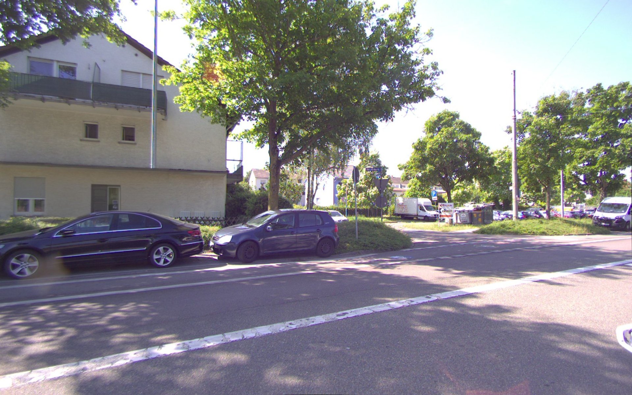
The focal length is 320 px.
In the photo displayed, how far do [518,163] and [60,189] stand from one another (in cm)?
2839

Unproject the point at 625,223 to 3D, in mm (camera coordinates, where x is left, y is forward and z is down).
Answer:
(-23231, 24494, 1679)

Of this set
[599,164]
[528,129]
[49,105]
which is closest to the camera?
[49,105]

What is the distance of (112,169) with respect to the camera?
16272 mm

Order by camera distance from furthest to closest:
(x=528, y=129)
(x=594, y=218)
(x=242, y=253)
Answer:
(x=594, y=218) > (x=528, y=129) > (x=242, y=253)

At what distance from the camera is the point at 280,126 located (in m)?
13.7

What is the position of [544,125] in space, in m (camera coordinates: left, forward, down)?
(-15.34, 21.95, -4.85)

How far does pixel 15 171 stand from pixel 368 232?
16243 millimetres

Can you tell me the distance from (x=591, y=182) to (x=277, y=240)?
110 feet

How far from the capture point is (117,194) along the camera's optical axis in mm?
16379

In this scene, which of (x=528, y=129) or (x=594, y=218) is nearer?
(x=528, y=129)

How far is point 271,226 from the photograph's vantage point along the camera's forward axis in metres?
9.63

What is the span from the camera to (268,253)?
1035 centimetres

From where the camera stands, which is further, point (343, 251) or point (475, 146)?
point (475, 146)

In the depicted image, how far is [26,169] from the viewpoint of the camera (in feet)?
49.3

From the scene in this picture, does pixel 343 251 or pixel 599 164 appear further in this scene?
pixel 599 164

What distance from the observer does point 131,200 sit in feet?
54.5

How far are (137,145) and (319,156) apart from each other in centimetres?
977

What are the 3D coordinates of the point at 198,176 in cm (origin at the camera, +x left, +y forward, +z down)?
(662, 1791, -122)

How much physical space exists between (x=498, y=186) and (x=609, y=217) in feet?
124

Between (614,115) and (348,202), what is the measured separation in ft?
92.4

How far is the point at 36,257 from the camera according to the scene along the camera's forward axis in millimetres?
7039

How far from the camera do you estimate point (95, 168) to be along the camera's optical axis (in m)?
15.9
